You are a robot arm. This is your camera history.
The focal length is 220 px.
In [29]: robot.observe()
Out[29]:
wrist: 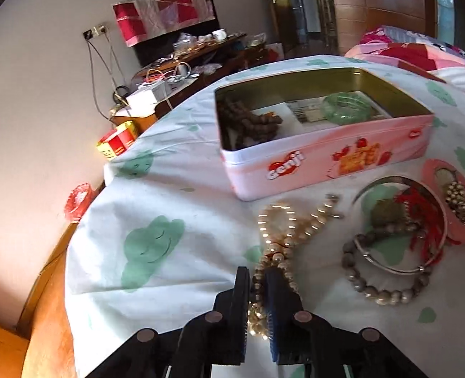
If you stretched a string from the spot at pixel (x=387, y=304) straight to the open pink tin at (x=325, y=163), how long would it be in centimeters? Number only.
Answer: 10.7
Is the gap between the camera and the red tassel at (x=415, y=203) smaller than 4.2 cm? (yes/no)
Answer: no
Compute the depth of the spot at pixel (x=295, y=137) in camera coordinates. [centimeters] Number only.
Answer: 13.9
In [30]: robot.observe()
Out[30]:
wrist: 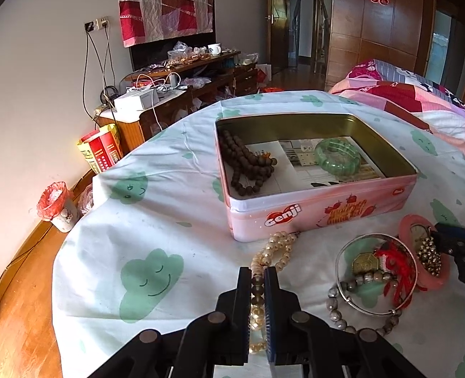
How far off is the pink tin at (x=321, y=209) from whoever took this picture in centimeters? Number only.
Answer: 17.0
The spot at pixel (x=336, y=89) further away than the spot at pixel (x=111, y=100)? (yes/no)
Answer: no
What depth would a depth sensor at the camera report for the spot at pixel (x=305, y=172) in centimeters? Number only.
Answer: 24.6
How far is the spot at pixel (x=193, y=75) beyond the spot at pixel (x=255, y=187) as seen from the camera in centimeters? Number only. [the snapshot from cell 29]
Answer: 107.1
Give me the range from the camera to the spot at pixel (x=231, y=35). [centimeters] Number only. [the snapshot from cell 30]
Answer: 199.2
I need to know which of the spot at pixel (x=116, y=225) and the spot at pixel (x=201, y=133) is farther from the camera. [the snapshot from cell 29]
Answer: spot at pixel (x=201, y=133)
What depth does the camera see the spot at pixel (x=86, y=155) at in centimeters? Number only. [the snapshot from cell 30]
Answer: 110.7
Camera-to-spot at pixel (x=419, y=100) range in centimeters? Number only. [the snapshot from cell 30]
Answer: 58.7
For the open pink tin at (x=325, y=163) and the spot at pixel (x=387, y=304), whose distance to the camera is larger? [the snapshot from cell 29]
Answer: open pink tin at (x=325, y=163)
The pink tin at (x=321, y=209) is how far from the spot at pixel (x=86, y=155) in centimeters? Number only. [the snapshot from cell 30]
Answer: 135.3
